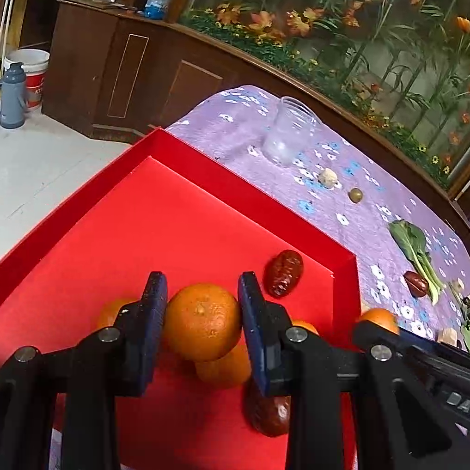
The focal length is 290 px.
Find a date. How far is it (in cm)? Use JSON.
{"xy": [285, 273], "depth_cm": 21.5}
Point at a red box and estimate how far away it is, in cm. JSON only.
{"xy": [93, 218], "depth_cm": 19.3}
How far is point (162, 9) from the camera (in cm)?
113.4
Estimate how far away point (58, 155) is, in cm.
131.2
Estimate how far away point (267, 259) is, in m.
0.246
